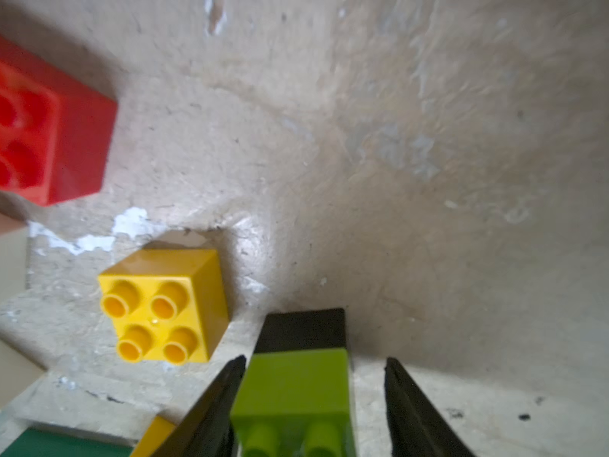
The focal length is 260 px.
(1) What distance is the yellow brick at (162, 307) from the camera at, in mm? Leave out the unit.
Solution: 82
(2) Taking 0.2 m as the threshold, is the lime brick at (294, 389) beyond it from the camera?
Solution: no
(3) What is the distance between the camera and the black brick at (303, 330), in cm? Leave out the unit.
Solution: 9.2
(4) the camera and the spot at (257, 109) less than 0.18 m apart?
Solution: yes
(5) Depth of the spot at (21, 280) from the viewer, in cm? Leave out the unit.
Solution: 11.0
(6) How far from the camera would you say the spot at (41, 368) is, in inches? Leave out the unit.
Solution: 5.1
